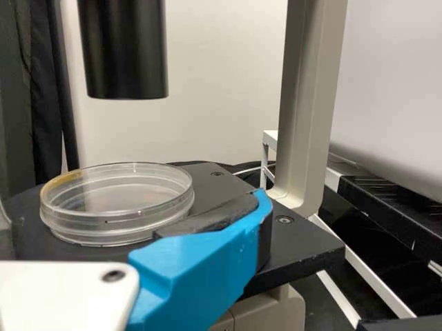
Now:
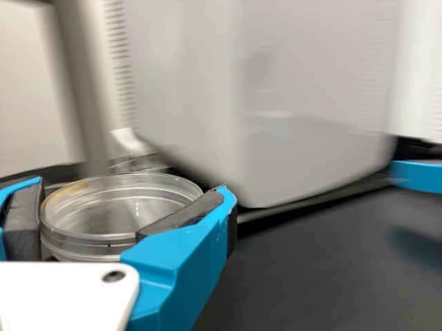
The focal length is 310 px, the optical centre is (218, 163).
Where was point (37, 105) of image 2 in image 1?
[182, 79]
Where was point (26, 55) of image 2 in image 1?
[178, 30]
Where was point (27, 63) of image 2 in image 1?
[179, 37]
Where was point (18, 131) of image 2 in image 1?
[163, 104]
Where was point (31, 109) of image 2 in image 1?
[177, 84]
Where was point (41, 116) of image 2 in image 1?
[185, 91]
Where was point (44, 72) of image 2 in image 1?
[192, 47]
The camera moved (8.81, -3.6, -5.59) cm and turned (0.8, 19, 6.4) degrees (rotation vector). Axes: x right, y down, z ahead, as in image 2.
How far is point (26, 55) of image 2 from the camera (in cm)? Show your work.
In image 1: (178, 30)
Lens distortion: small
Without the rotation = (178, 30) rotated by (-0.8, -19, -6.4) degrees = (48, 32)
Disparity in y = 32 - 55 = -23 px
Pixels from centre = 32 - 163 = -131 px
Depth = (focal length × move down - pixels from centre × move ahead) / disparity = (310 × (-3.6) - (-131) × (-5.59)) / (-23) = (-1116 - 732.29) / (-23) = -1848.29 / (-23) = 80.4 cm
